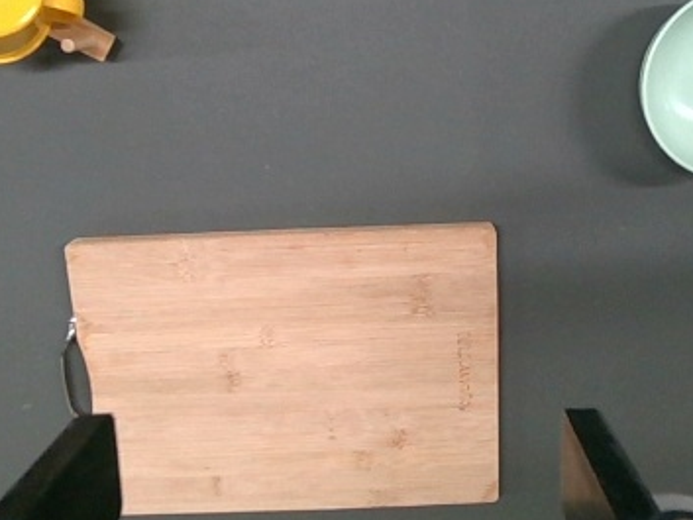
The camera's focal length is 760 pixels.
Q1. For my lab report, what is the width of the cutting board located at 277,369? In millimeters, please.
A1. It measures about 324 mm.

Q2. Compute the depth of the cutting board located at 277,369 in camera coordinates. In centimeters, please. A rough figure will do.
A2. Looks like 60 cm.

